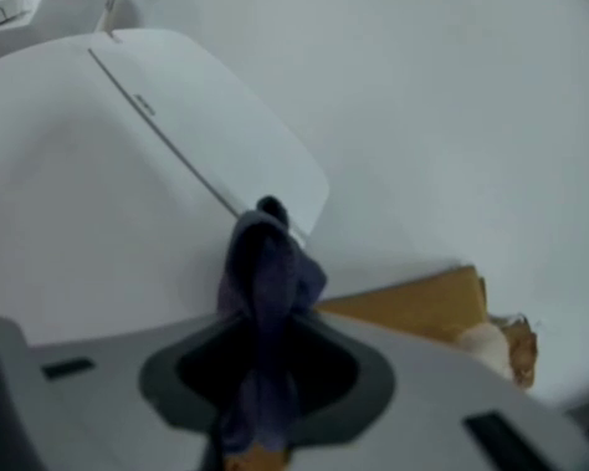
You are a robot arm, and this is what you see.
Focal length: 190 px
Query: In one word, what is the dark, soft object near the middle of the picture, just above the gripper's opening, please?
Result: Cloth
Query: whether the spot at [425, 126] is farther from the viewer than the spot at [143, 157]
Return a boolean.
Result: True
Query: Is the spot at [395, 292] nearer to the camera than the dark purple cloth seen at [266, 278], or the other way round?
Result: The dark purple cloth seen at [266, 278].
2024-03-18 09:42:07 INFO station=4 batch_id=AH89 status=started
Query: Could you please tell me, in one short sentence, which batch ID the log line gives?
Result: The batch ID is AH89.
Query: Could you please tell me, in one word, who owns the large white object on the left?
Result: Unknown
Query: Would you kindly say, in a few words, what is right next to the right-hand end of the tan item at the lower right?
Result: A whitish and brown item
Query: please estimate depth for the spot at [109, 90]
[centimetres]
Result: 9.4 cm.
